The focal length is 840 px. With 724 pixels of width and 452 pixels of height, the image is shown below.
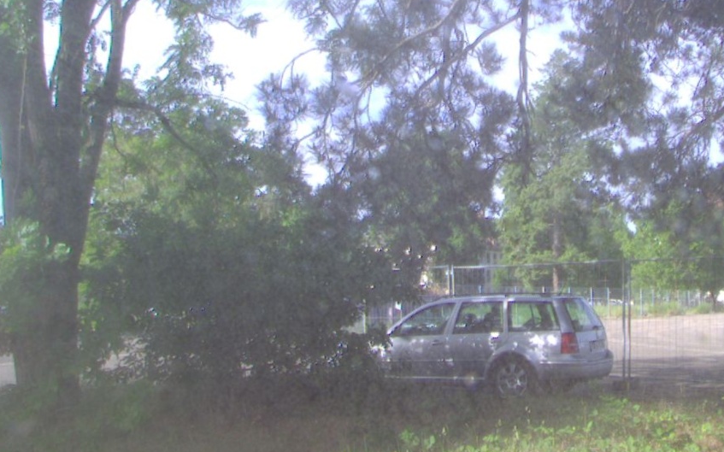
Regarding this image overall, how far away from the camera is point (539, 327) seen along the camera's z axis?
1092 cm

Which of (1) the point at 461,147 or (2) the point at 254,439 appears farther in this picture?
(1) the point at 461,147

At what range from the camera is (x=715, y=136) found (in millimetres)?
11181

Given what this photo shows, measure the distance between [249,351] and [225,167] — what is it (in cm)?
261

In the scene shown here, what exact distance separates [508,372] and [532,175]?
271 cm

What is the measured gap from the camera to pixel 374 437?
7.97 metres

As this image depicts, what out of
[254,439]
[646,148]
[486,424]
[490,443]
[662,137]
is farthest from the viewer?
[646,148]

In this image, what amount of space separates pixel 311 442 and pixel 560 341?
425 cm

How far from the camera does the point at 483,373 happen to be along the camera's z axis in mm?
11314

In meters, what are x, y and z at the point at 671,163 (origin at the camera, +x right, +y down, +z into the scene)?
(4.36, -0.85, 11.55)

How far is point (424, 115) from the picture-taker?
9175 mm

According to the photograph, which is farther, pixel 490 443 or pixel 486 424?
pixel 486 424

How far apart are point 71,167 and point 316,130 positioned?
282cm

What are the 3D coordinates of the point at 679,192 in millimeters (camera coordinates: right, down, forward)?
(4980, -508, 12840)

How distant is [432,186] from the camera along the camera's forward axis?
32.7ft

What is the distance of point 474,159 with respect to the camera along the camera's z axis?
29.1ft

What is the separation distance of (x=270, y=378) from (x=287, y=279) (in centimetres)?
118

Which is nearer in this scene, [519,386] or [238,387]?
[238,387]

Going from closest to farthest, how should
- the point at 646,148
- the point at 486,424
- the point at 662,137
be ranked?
the point at 486,424 → the point at 662,137 → the point at 646,148

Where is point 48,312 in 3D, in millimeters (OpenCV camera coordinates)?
(-2127, 578, 5945)

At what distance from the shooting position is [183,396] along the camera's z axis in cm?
957

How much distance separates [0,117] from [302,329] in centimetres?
361

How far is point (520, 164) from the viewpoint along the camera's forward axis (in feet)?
31.9
